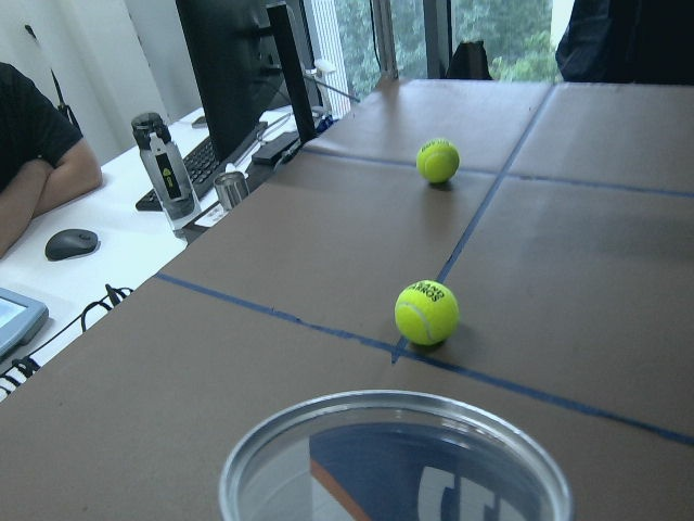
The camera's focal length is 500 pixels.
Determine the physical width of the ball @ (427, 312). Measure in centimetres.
6.5 centimeters
